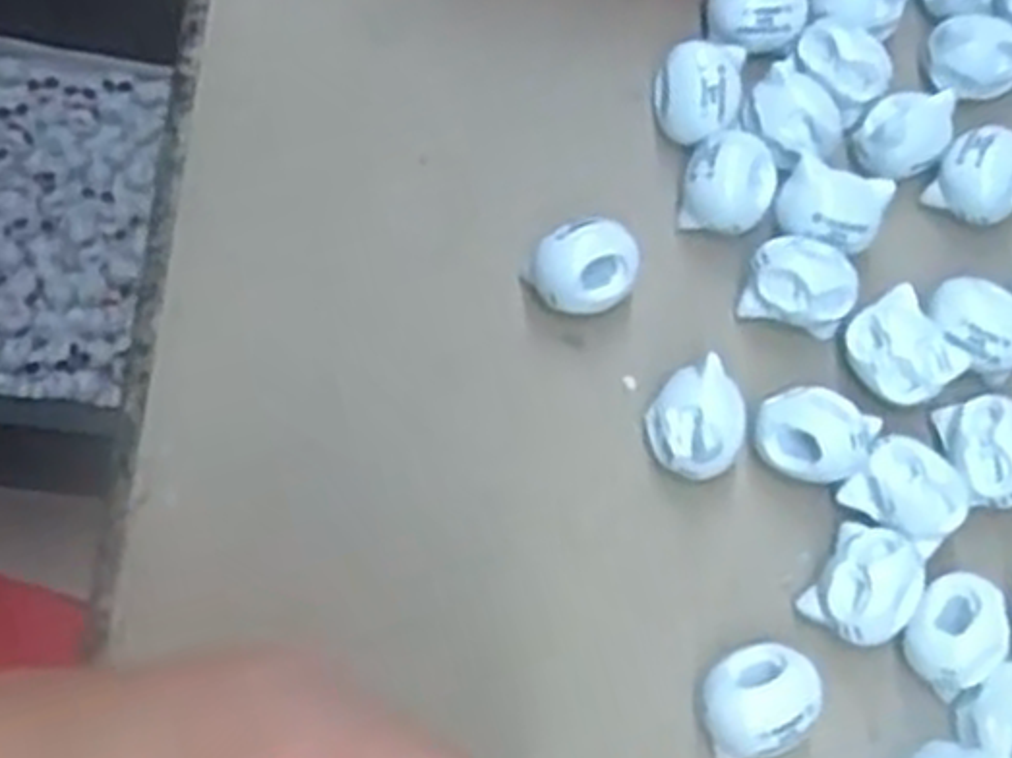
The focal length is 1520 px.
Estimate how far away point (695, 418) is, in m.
0.34
